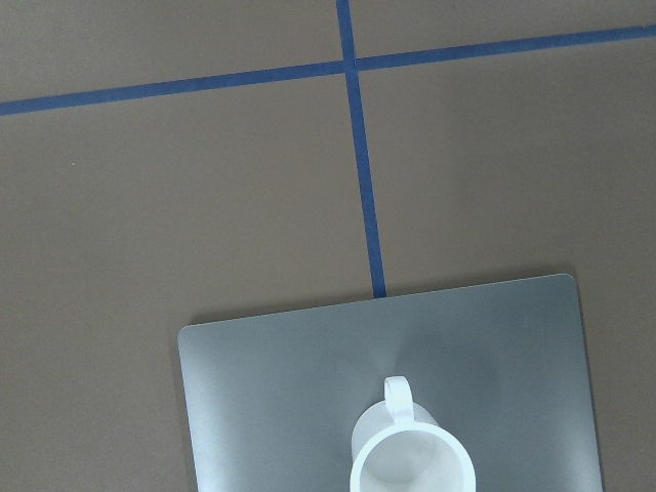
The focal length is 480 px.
Query: the depth at the cup? (in inches) A rough figure will do.
Result: Around 13 inches.
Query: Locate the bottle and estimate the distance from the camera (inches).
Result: I can't tell, because I don't see any bottle.
